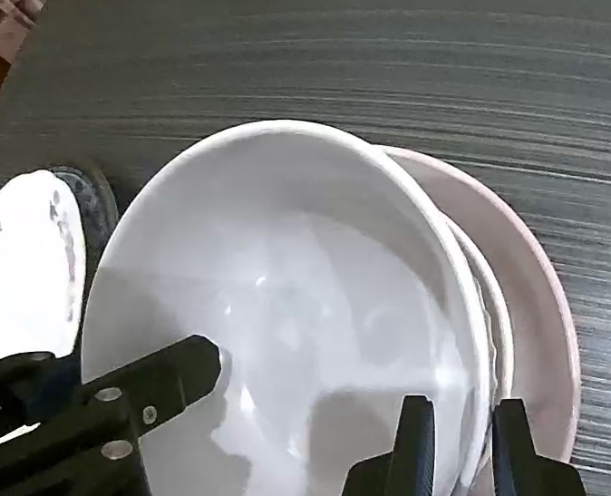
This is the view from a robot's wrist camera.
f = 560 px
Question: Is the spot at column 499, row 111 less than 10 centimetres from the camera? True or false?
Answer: False

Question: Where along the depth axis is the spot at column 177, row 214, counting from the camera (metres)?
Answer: 0.147 metres

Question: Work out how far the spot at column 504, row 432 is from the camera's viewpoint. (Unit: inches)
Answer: 3.6 inches

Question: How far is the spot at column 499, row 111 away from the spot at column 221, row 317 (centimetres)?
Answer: 16.3 centimetres

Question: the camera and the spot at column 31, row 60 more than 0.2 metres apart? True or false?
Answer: True

